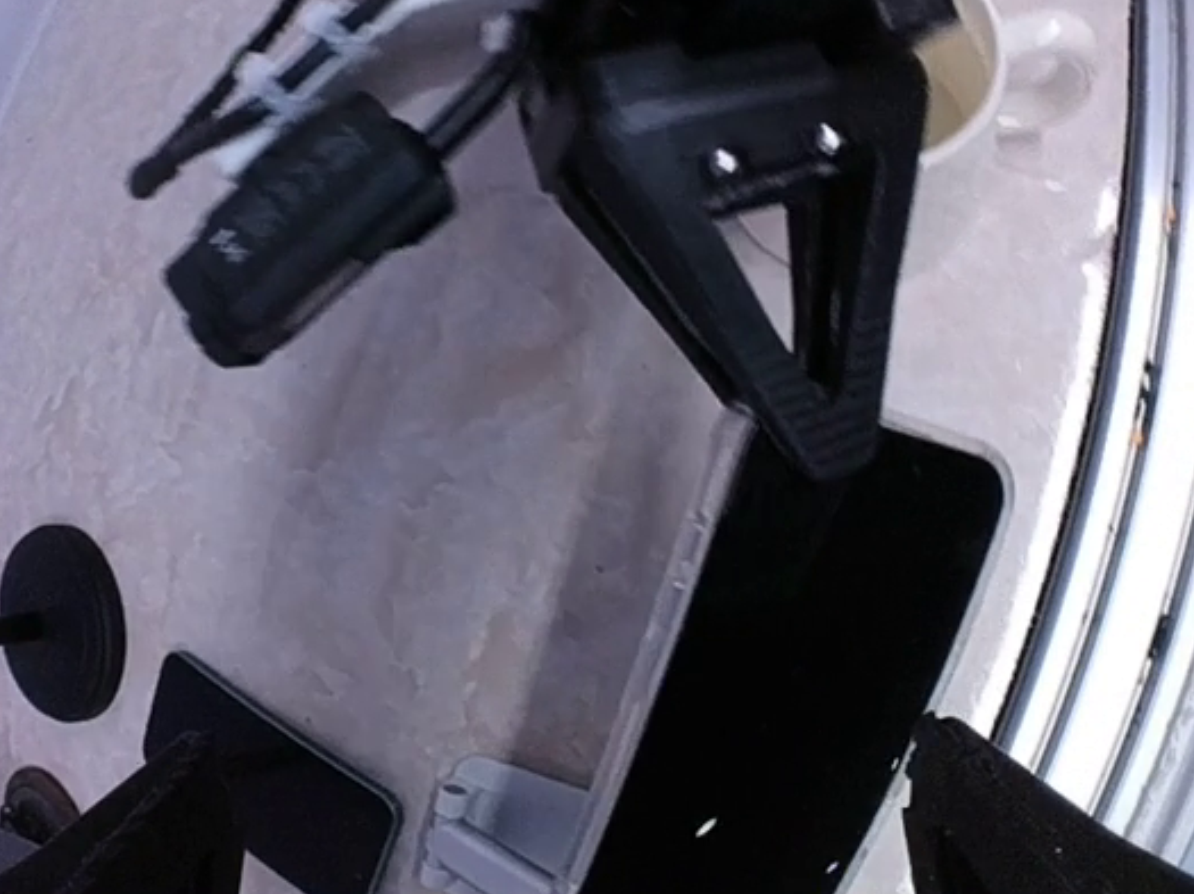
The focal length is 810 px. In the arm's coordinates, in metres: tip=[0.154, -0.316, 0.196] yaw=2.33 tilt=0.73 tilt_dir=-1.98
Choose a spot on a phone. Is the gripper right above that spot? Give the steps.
Phone: at (321, 826)
Going straight down, the gripper lands at: (672, 694)
Offset right in the picture ≈ -0.178 m
Offset up in the picture ≈ -0.093 m
Picture right, in the arm's axes = (cos(yaw), sin(yaw)) = (cos(2.33), sin(2.33)) = (-0.688, 0.725)
Picture up, in the arm's axes = (-sin(yaw), cos(yaw)) = (-0.725, -0.688)
Move = offset right × picture right + offset up × picture up = -0.178 × (-0.688, 0.725) + (-0.093) × (-0.725, -0.688) = (0.190, -0.065) m
New position = tip + move = (0.154, -0.316) + (0.190, -0.065) = (0.344, -0.381) m
Distance to move = √(0.190² + (-0.065)²) = 0.201 m
Lined up (within 0.02 m)? 0.201 ≥ 0.02, so no
